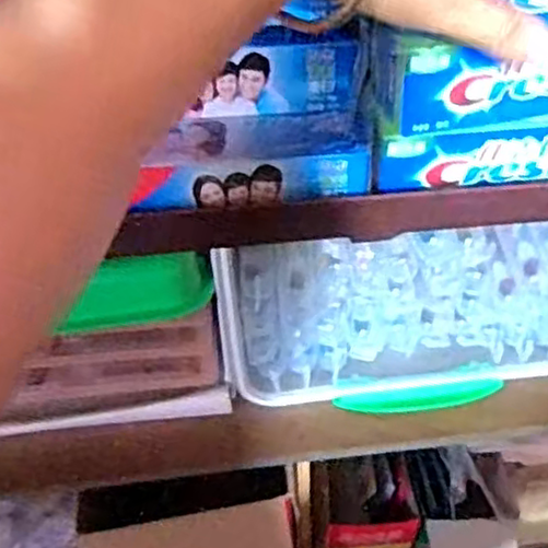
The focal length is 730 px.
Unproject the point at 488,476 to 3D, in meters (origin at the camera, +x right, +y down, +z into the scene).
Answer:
(0.186, 0.176, 0.602)

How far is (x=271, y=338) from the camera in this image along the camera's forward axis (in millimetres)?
504

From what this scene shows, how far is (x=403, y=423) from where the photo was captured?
510mm

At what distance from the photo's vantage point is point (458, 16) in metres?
0.277

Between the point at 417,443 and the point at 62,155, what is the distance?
0.368 metres

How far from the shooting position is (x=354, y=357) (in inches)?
21.02

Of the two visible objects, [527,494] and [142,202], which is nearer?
[142,202]

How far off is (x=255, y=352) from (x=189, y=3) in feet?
1.037

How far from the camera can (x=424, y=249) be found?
485 millimetres

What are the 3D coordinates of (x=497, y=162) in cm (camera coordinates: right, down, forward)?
(10.9, -5.4, 35.6)

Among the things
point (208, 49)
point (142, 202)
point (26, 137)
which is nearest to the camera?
point (26, 137)

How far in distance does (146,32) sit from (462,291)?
34.1cm

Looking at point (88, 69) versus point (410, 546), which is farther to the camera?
point (410, 546)

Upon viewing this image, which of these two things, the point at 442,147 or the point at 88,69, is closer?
the point at 88,69

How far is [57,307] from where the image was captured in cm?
22.7

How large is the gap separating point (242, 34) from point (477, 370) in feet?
1.230

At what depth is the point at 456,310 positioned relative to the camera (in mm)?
505

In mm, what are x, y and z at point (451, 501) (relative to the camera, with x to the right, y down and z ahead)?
(146, 188, 573)

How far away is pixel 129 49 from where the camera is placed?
0.686ft

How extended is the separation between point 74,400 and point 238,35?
35.2cm

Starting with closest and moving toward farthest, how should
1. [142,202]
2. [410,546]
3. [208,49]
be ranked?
[208,49], [142,202], [410,546]

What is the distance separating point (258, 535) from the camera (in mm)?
468

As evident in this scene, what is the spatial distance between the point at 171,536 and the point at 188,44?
0.351 m
